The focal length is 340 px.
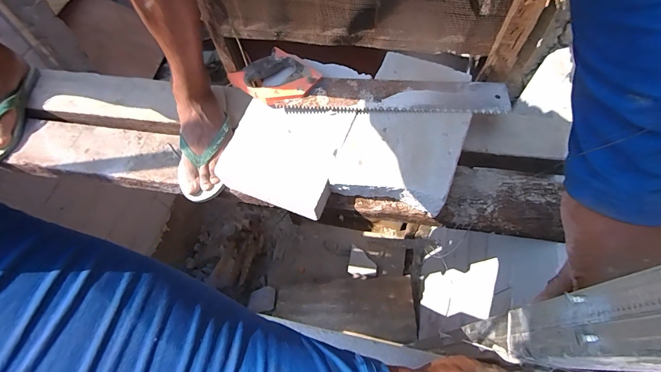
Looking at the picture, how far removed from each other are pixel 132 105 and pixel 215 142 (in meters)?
0.282

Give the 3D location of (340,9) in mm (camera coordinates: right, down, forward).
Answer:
(29, -486, 931)

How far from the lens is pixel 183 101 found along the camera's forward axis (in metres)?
0.628

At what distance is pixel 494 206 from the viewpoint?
0.627m

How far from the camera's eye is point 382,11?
0.906 m

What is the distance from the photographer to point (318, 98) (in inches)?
24.69

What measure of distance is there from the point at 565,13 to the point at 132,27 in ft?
7.001

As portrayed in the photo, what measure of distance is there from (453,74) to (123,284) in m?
0.675

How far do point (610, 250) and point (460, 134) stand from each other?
414 millimetres

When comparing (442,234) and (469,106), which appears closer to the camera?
(469,106)

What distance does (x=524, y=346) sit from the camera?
236mm

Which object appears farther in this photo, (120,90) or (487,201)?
(120,90)

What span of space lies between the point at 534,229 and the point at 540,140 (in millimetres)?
187

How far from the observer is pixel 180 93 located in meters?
0.620

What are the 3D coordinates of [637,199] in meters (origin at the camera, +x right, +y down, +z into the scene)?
(0.183, 0.008, 0.201)

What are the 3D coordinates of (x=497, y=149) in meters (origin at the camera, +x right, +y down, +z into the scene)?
(0.334, -0.073, 0.678)

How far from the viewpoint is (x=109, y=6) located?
1.900 metres

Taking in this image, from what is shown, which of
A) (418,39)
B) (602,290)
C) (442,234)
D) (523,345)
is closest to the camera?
(602,290)

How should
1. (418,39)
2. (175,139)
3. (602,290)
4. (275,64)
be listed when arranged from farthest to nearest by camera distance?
(418,39) > (175,139) > (275,64) > (602,290)

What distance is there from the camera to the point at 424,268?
92.07 inches

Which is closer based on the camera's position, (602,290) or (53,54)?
(602,290)

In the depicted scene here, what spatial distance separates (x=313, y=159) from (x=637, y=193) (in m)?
0.458

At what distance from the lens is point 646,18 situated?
169 millimetres
